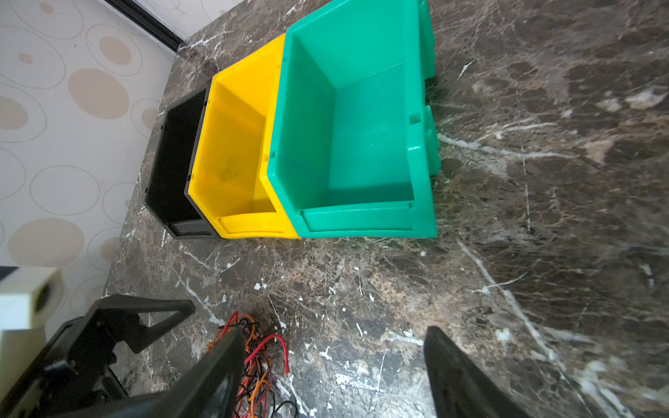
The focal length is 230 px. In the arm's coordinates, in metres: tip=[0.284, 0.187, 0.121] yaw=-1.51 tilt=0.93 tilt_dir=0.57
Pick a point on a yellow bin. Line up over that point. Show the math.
Yellow bin: at (231, 190)
Going straight down, the gripper lands at: (409, 313)
Error right in the image: about -0.189 m
Error up in the image: about 0.124 m
Image right, in the arm's axes = (cos(yaw), sin(yaw)) = (cos(-1.51), sin(-1.51)) = (0.061, -0.998)
Image up, in the arm's axes = (-sin(yaw), cos(yaw)) = (0.998, 0.061)
Move = error right * image right + error up * image up = -0.189 * (0.061, -0.998) + 0.124 * (0.998, 0.061) = (0.112, 0.196) m
Target = tip + move = (0.284, 0.187) + (0.112, 0.196) = (0.396, 0.383) m
Length of the move = sqrt(0.112^2 + 0.196^2) = 0.226 m
Lined up before moving (within 0.02 m)? 0.226 >= 0.02, so no
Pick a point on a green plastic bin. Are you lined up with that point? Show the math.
Green plastic bin: at (354, 151)
Going straight down, the gripper lands at: (409, 313)
Error right in the image: about -0.039 m
Error up in the image: about 0.144 m
Image right, in the arm's axes = (cos(yaw), sin(yaw)) = (cos(-1.51), sin(-1.51)) = (0.061, -0.998)
Image up, in the arm's axes = (-sin(yaw), cos(yaw)) = (0.998, 0.061)
Move = error right * image right + error up * image up = -0.039 * (0.061, -0.998) + 0.144 * (0.998, 0.061) = (0.141, 0.048) m
Target = tip + move = (0.284, 0.187) + (0.141, 0.048) = (0.425, 0.235) m
Length of the move = sqrt(0.141^2 + 0.048^2) = 0.149 m
Lined up (within 0.02 m)? 0.149 >= 0.02, so no
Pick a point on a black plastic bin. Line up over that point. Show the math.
Black plastic bin: at (168, 202)
Going straight down, the gripper lands at: (409, 313)
Error right in the image: about -0.312 m
Error up in the image: about 0.128 m
Image right, in the arm's axes = (cos(yaw), sin(yaw)) = (cos(-1.51), sin(-1.51)) = (0.061, -0.998)
Image up, in the arm's axes = (-sin(yaw), cos(yaw)) = (0.998, 0.061)
Move = error right * image right + error up * image up = -0.312 * (0.061, -0.998) + 0.128 * (0.998, 0.061) = (0.109, 0.319) m
Target = tip + move = (0.284, 0.187) + (0.109, 0.319) = (0.393, 0.506) m
Length of the move = sqrt(0.109^2 + 0.319^2) = 0.337 m
Lined up before moving (within 0.02 m)? 0.337 >= 0.02, so no
